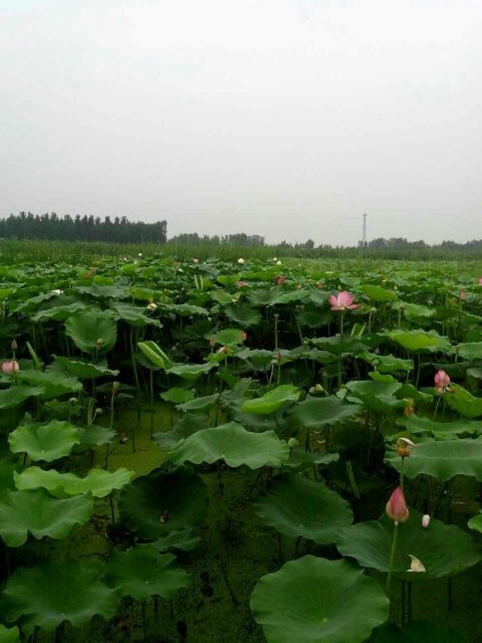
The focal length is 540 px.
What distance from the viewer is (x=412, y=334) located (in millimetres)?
2051

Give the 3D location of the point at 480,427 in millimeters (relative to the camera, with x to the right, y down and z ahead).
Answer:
(644, 285, 1440)

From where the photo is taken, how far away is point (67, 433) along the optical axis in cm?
145

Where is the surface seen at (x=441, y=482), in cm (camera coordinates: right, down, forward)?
(61, 49, 162)

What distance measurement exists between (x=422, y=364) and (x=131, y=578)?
1714 millimetres

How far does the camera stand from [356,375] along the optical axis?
2.71 metres

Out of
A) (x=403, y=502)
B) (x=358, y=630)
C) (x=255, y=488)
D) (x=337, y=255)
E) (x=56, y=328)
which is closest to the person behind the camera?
(x=358, y=630)

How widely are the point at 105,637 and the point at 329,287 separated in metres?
3.13

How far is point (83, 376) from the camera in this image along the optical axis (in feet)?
6.43

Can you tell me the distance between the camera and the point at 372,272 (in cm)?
618

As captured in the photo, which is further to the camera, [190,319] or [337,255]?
[337,255]

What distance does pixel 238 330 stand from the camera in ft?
7.89

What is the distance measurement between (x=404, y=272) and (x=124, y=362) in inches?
161

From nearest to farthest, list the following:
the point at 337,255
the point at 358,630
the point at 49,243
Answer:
the point at 358,630 < the point at 49,243 < the point at 337,255

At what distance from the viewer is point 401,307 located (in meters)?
2.97

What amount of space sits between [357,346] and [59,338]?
1.64 meters

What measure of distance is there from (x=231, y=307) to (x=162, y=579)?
2.12 metres

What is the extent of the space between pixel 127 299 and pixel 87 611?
2622mm

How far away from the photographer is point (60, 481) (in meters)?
1.22

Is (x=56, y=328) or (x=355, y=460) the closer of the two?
(x=355, y=460)

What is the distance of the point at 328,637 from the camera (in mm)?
764

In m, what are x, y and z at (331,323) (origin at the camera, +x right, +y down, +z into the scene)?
(0.56, 0.01, 3.29)

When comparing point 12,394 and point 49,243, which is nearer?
point 12,394
